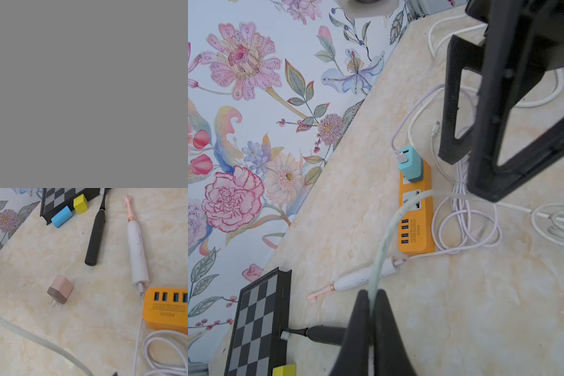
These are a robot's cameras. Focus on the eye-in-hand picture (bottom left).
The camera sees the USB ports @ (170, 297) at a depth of 26.8 cm.
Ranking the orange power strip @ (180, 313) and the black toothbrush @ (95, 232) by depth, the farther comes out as the black toothbrush.
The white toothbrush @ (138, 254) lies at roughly 33.0 cm from the camera.
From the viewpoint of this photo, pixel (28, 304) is 41.1 cm away.
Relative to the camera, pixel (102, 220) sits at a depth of 41.3 cm.
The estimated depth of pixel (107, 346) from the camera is 29.5 cm.
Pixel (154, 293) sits 27.8 cm from the camera.
